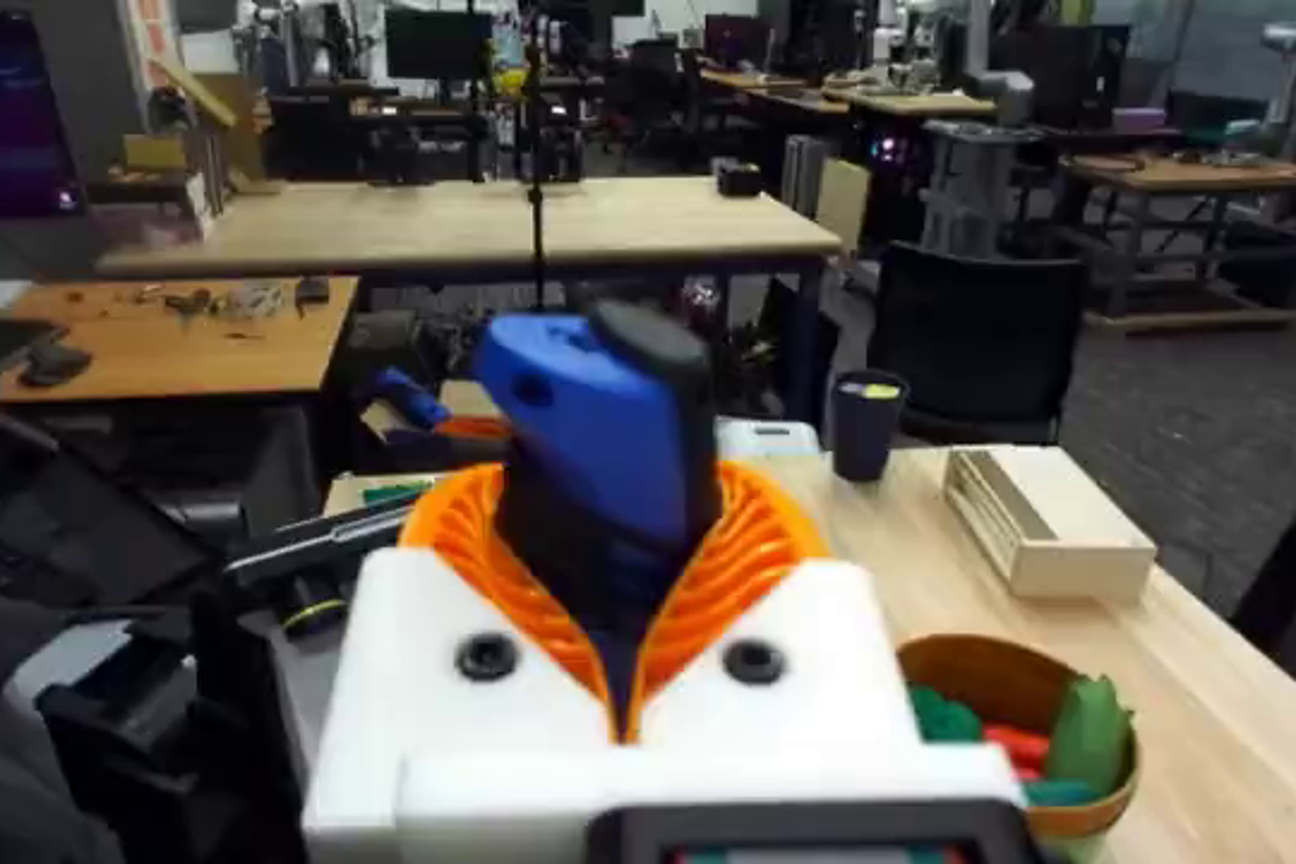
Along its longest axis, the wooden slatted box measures 199 millimetres.
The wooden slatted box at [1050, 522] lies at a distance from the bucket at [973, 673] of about 264 millimetres.
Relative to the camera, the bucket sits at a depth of 566 millimetres.
